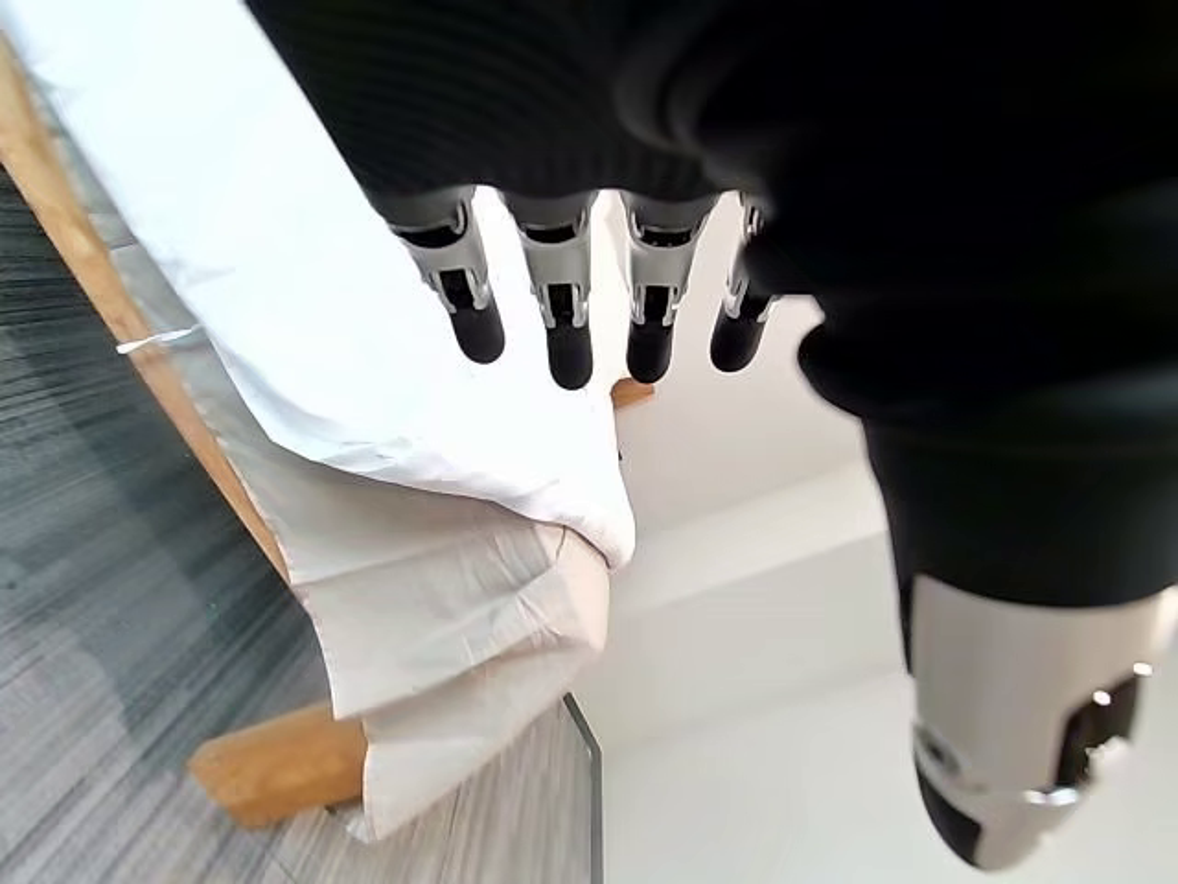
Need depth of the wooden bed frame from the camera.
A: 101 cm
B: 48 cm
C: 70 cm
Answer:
C
